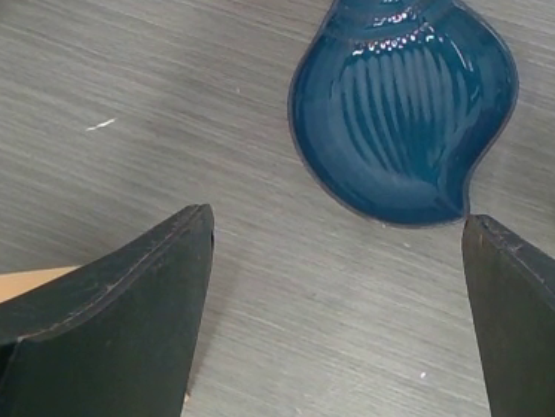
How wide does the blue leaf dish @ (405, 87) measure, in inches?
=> 5.8 inches
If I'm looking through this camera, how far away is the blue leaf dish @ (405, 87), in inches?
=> Roughly 16.7 inches.
